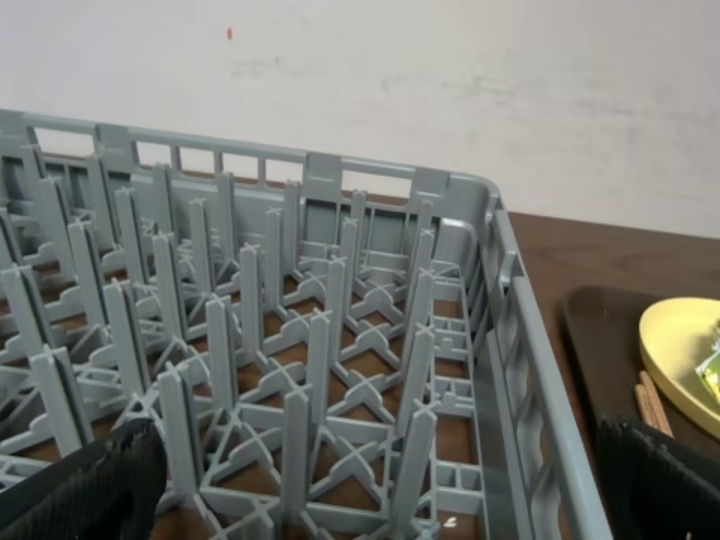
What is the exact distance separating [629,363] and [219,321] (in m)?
0.312

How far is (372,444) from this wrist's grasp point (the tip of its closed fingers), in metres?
0.186

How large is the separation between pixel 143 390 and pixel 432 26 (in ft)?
1.509

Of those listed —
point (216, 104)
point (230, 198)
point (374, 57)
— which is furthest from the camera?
point (216, 104)

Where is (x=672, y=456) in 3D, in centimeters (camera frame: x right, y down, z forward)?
(4.8, 2.9, 7.3)

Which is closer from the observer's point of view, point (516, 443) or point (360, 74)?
point (516, 443)

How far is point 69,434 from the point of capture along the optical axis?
229mm

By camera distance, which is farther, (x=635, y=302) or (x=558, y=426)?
(x=635, y=302)

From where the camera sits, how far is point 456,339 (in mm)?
371

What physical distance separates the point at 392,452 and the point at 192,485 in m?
0.106

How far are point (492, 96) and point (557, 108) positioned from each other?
0.077 m

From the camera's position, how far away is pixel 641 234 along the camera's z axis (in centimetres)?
59.9

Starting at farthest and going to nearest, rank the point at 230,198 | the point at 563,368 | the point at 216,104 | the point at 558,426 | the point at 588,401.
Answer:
the point at 216,104, the point at 230,198, the point at 563,368, the point at 588,401, the point at 558,426

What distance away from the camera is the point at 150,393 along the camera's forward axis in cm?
29.6

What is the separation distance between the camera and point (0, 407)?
0.279m

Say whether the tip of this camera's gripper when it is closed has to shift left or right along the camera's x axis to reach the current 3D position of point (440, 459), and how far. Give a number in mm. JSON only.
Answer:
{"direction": "right", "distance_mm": 45}

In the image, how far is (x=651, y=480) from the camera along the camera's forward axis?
77mm

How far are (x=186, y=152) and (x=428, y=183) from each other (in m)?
0.354

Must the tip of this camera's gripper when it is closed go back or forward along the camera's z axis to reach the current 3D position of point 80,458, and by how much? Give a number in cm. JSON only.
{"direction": "back", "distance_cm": 2.0}

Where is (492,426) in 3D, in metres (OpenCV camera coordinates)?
(0.074, 0.087, 0.266)

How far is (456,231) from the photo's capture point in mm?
439

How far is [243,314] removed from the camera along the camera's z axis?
0.322 meters

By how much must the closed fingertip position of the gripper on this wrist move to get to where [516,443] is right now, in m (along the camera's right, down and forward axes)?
(0.073, 0.050, 0.137)

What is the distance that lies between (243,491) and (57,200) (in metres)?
0.254

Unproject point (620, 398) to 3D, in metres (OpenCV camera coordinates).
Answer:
(0.187, 0.092, 0.341)

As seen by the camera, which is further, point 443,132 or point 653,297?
point 443,132

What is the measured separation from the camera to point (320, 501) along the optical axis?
0.253 m
